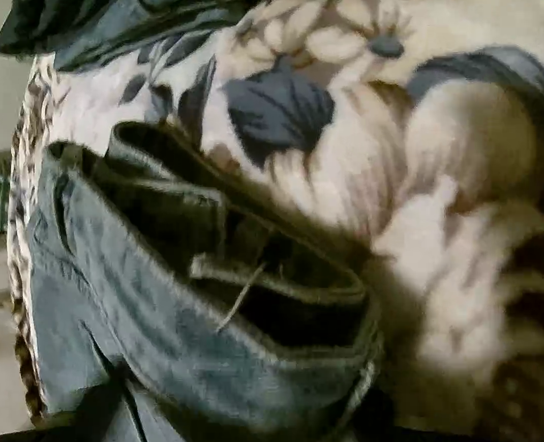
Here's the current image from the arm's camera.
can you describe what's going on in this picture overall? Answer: a pair of blue denim pants or shorts is lying on a floral fabric, probably a bedspread, with cream, brown and dark blue flowers. another bit of dark blue-green cloth is at the top left. the photo is a bit dim and blurry.
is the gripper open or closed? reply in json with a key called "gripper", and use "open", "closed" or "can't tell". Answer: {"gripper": "can't tell"}
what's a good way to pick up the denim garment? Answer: pinch it by the waistband and lift
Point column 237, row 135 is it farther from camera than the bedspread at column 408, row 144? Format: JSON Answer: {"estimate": true}
